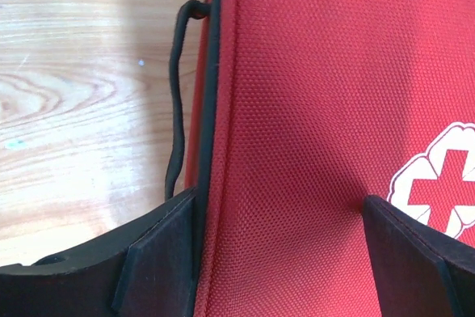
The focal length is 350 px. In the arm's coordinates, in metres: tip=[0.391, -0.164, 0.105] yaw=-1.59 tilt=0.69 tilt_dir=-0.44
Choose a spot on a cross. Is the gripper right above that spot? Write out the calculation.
Cross: at (446, 192)
Spot straight below the gripper: (283, 198)
Offset right in the picture ≈ 0.083 m
Offset up in the picture ≈ -0.004 m
Picture right, in the arm's axes = (cos(yaw), sin(yaw)) = (cos(-1.59), sin(-1.59)) = (-0.019, -1.000)
Picture up, in the arm's axes = (-sin(yaw), cos(yaw)) = (1.000, -0.019)
Move = offset right × picture right + offset up × picture up = 0.083 × (-0.019, -1.000) + (-0.004) × (1.000, -0.019) = (-0.006, -0.083) m
New position = tip + move = (0.391, -0.164) + (-0.006, -0.083) = (0.385, -0.247) m
Distance to move = √((-0.006)² + (-0.083)²) = 0.083 m
Lined up (within 0.02 m)? 0.083 ≥ 0.02, so no
